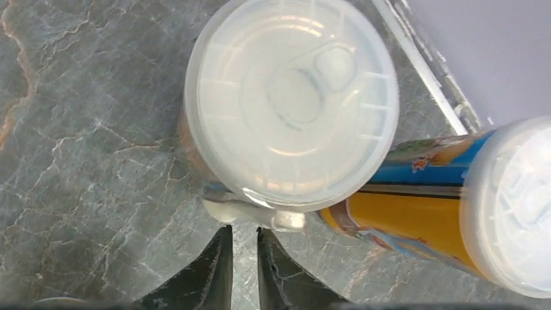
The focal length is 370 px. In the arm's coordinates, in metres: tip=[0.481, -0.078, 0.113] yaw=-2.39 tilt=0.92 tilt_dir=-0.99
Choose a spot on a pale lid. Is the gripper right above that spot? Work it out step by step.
Pale lid: pixel (292, 84)
Going straight down, the gripper lands at: (213, 224)
Gap right in the image ≈ 0.005 m
Gap up in the image ≈ 0.050 m
Image right, in the arm's axes = (cos(yaw), sin(yaw)) = (cos(-2.39), sin(-2.39)) = (-0.731, -0.683)
Image up, in the arm's axes = (-sin(yaw), cos(yaw)) = (0.683, -0.731)
Move = gap right × image right + gap up × image up = 0.005 × (-0.731, -0.683) + 0.050 × (0.683, -0.731) = (0.030, -0.040) m
New position = tip + move = (0.481, -0.078) + (0.030, -0.040) = (0.511, -0.118) m
Length of the move = √(0.030² + (-0.040)²) = 0.050 m
Lined up (within 0.02 m)? 0.050 ≥ 0.02, so no
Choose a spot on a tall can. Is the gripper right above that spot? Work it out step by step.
Tall can: pixel (461, 202)
Going straight down, the gripper lands at: (213, 224)
Gap right in the image ≈ 0.072 m
Gap up in the image ≈ 0.016 m
Image right, in the arm's axes = (cos(yaw), sin(yaw)) = (cos(-2.39), sin(-2.39)) = (-0.731, -0.683)
Image up, in the arm's axes = (-sin(yaw), cos(yaw)) = (0.683, -0.731)
Move = gap right × image right + gap up × image up = 0.072 × (-0.731, -0.683) + 0.016 × (0.683, -0.731) = (-0.042, -0.061) m
New position = tip + move = (0.481, -0.078) + (-0.042, -0.061) = (0.439, -0.139) m
Length of the move = √((-0.042)² + (-0.061)²) = 0.074 m
Lined up (within 0.02 m)? 0.074 ≥ 0.02, so no
